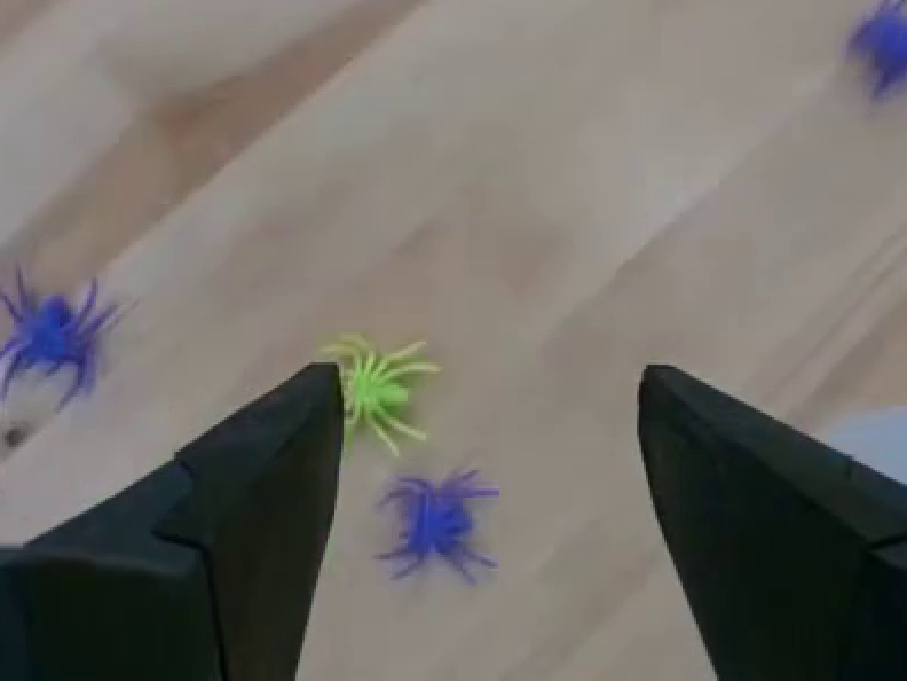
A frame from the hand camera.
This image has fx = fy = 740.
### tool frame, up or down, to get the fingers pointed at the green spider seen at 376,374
Down

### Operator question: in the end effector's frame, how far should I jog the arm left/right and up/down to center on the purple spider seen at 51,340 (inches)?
4.0 in left, 0.8 in down

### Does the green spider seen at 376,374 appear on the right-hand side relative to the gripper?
No

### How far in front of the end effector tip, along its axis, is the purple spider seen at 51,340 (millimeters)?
~65 mm

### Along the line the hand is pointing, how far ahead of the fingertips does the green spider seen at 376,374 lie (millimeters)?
~73 mm

